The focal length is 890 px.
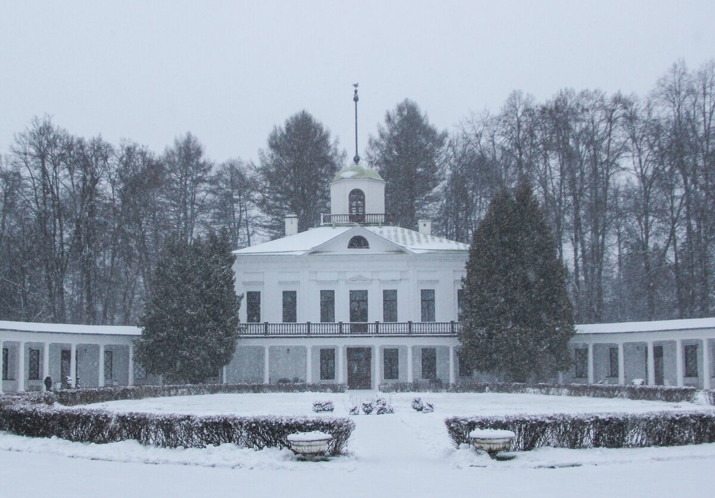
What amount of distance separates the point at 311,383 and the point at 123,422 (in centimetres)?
2163

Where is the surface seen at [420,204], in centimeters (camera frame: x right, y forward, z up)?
(400, 5597, 284)

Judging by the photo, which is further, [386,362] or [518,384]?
[386,362]

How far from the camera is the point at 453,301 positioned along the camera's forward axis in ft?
139

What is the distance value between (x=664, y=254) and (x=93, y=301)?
3006 centimetres

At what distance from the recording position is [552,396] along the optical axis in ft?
108

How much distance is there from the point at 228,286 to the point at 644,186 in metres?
21.3

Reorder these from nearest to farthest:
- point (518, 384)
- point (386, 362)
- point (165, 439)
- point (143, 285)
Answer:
1. point (165, 439)
2. point (518, 384)
3. point (386, 362)
4. point (143, 285)

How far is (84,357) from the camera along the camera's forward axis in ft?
131

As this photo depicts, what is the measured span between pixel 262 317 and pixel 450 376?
944 cm

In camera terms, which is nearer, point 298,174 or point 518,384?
point 518,384

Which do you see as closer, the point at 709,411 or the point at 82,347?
the point at 709,411

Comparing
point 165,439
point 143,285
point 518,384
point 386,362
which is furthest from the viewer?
point 143,285

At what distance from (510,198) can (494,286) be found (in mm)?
4288

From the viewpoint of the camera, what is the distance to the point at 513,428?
16250 mm

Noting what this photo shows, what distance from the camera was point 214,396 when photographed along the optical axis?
34.0 meters

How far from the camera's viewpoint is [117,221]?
4784 cm

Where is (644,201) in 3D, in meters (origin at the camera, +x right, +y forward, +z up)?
(14.40, 44.44, 2.40)

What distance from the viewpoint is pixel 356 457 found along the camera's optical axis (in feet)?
51.9

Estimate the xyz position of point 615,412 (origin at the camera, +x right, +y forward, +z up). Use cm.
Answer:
(500, 1722, -317)

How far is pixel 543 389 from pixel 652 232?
1458cm

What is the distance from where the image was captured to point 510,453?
15836 mm

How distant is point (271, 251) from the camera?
43094 millimetres
